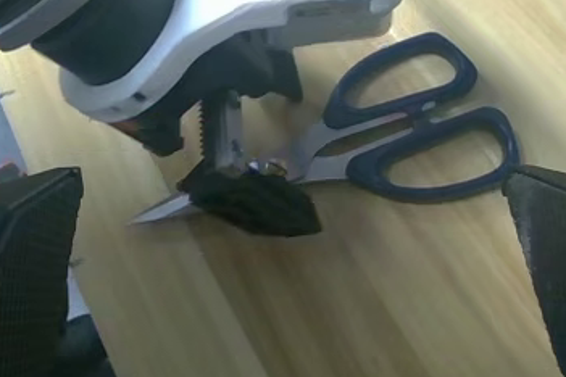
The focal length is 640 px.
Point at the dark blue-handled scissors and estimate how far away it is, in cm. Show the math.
Location: (368, 165)
Opposite edges: (336, 87), (448, 201)
Apparent span = √((448 - 336)² + (201 - 87)²) = 160 px
Physical span ≈ 7.5 cm
Depth = focal length × physical span / apparent span = 640 × 7.5 / 160 = 30.0 cm
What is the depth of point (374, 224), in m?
0.288
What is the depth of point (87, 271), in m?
0.290
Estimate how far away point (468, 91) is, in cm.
30.9
